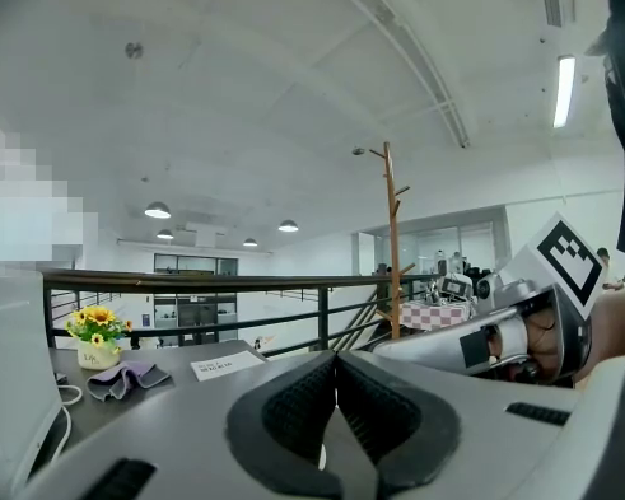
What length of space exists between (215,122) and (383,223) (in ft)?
12.490

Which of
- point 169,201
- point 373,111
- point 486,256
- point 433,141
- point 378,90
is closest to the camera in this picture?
point 378,90

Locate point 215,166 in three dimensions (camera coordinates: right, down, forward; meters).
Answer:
(-2.188, -1.889, 4.007)

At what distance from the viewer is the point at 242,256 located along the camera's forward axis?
642.1 cm

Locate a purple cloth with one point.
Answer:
[131,375]

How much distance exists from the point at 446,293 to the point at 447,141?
3174 mm

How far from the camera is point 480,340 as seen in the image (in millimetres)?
83

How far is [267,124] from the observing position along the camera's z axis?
3.027 m

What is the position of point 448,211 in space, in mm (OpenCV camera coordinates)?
(2521, -748, 3073)

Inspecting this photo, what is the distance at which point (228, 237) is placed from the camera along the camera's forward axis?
6338mm

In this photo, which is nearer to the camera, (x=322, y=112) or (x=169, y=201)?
(x=322, y=112)

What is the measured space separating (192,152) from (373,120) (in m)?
3.479

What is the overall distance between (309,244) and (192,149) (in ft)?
12.419

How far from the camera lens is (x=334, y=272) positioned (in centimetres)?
498.5

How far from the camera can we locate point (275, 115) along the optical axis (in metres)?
2.839

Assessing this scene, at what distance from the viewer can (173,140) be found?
2991 mm

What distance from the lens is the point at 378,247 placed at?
4924mm

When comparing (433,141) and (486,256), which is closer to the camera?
(433,141)
